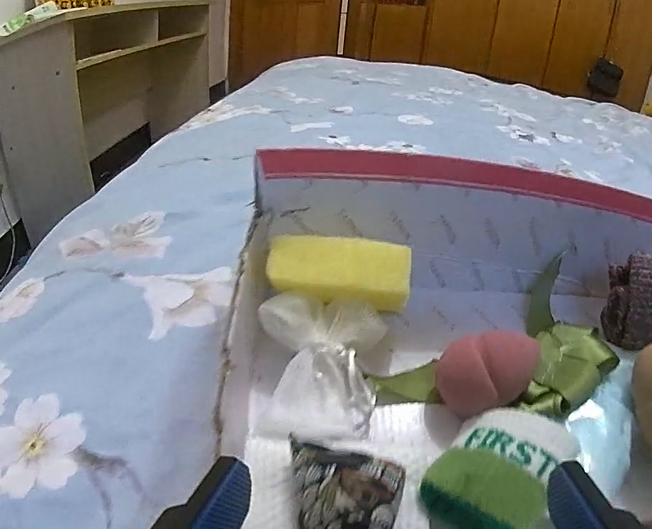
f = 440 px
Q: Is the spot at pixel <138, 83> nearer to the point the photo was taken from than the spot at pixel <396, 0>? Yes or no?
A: yes
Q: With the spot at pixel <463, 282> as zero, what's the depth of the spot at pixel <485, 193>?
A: about -0.04 m
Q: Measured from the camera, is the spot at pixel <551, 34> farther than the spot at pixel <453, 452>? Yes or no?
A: yes
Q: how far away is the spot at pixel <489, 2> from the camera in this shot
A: about 2.29 m
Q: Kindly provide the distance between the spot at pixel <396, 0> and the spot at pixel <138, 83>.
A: about 1.84 m
